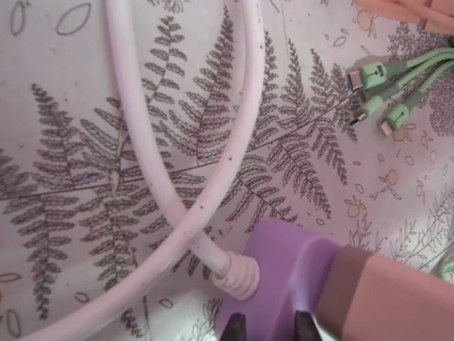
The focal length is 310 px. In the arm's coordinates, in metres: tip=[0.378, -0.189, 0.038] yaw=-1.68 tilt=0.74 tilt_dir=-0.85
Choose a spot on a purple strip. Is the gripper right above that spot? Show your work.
Purple strip: pixel (282, 259)
Spot straight below the gripper: (268, 331)
Gap right in the picture ≈ 0.007 m
Gap up in the picture ≈ 0.019 m
Picture right, in the arm's axes = (cos(yaw), sin(yaw)) = (cos(-1.68), sin(-1.68)) = (-0.109, -0.994)
Picture up, in the arm's axes = (-sin(yaw), cos(yaw)) = (0.994, -0.109)
Move = gap right × picture right + gap up × picture up = 0.007 × (-0.109, -0.994) + 0.019 × (0.994, -0.109) = (0.018, -0.009) m
Target = tip + move = (0.378, -0.189) + (0.018, -0.009) = (0.396, -0.198) m
Length of the move = √(0.018² + (-0.009)²) = 0.02012 m
Lined up (within 0.02 m)? 0.02012 ≥ 0.02, so no
